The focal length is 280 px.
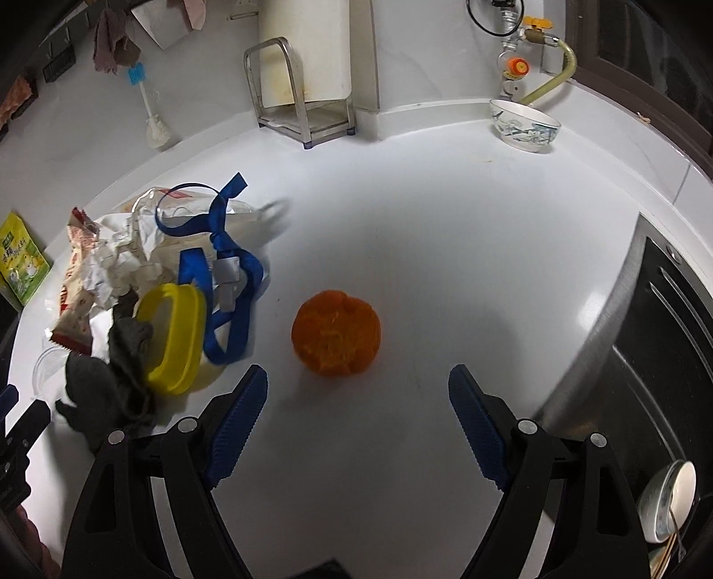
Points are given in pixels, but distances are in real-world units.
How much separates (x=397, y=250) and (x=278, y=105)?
33.8 centimetres

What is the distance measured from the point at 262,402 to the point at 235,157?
1.266ft

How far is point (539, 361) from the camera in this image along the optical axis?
13.7cm

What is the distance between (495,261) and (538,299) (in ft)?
0.14

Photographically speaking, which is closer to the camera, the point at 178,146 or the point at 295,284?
the point at 295,284

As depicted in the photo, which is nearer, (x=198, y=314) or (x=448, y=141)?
(x=198, y=314)

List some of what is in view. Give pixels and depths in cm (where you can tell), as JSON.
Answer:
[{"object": "patterned bowl", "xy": [526, 125], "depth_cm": 26.2}, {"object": "orange peel", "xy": [335, 332], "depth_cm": 12.9}, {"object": "blue ribbon", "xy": [255, 275], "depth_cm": 18.0}, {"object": "yellow lid", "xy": [173, 334], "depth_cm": 12.4}, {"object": "sink", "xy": [659, 356]}]

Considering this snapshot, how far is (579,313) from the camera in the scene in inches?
5.99

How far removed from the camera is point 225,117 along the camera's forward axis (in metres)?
0.38

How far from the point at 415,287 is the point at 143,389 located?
0.18 metres

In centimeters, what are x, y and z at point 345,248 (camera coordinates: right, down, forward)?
(-0.9, -4.1, 20.2)

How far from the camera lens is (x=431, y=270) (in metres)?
0.18

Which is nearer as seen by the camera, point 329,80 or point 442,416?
point 442,416

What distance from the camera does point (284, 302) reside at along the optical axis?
0.18m

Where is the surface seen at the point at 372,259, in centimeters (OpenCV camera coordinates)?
(1.0, -3.2, 19.3)

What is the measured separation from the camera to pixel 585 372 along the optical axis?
127 mm

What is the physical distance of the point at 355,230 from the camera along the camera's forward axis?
213mm

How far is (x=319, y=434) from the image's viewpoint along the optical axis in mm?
127
